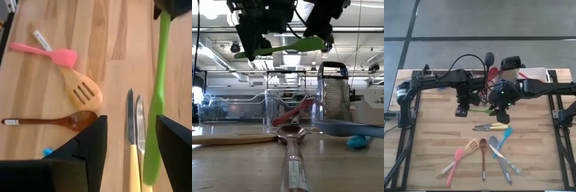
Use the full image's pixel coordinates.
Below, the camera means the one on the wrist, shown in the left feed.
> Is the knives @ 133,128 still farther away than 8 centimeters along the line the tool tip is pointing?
yes
